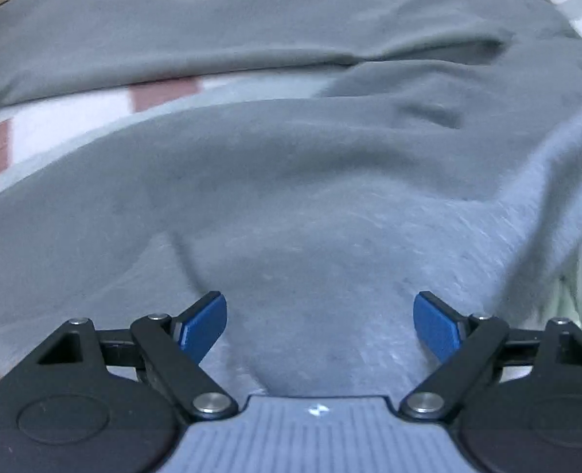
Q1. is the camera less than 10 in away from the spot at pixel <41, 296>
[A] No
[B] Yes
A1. B

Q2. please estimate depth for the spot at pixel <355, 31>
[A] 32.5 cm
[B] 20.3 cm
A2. A

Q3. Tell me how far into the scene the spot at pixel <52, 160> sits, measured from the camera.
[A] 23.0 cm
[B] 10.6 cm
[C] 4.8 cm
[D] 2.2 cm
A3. A

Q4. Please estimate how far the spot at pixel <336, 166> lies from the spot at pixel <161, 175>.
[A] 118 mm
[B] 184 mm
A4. A

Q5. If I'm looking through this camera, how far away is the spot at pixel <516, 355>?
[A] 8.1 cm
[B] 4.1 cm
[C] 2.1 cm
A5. A

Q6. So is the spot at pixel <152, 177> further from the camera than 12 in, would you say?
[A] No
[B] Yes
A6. A

